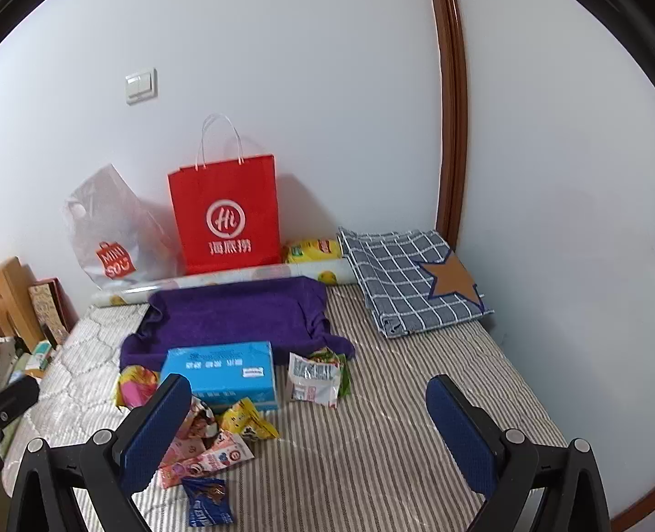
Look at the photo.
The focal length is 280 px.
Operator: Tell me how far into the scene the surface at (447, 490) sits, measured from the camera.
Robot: 8.8 in
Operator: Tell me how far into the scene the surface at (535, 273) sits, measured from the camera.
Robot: 18.3 in
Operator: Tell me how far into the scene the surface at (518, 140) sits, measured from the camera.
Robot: 18.0 in
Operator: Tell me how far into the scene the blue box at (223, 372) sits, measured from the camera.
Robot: 12.6 in
